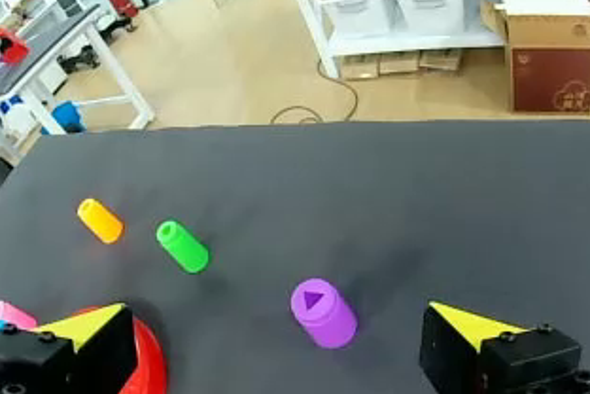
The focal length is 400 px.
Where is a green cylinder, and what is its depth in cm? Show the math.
Location: (173, 235)
Endpoints: (161, 224), (203, 267)
Span in the image = sqrt((203 - 161)^2 + (267 - 224)^2) = 60 px
Real span ≈ 5.8 cm
Depth = focal length * real span / span in the image = 400 * 5.8 / 60 = 38.7 cm
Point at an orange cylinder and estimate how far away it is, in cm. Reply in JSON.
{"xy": [97, 216], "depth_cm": 43.7}
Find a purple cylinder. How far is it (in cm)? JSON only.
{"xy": [320, 307], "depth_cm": 24.5}
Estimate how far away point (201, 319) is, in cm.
33.6
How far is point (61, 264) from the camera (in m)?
0.46
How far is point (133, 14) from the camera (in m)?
4.31
